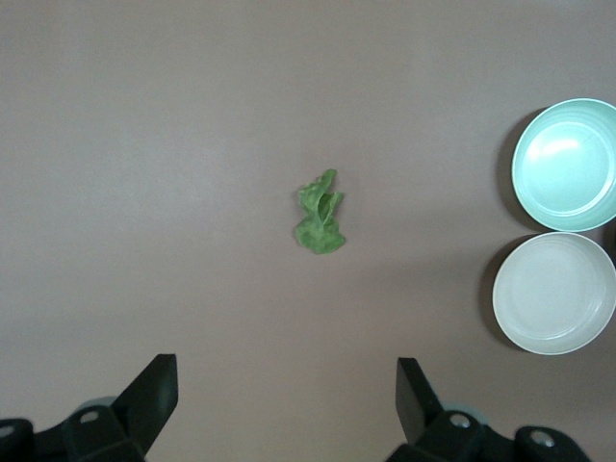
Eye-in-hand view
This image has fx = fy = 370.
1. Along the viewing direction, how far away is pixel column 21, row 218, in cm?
57.4 centimeters
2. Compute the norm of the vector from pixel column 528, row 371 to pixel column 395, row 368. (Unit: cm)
22.5 centimeters
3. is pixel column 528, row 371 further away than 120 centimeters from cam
no
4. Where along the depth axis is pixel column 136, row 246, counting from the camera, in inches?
23.0 inches
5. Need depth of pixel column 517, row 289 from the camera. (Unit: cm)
59.4 centimeters
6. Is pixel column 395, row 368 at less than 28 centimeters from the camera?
no
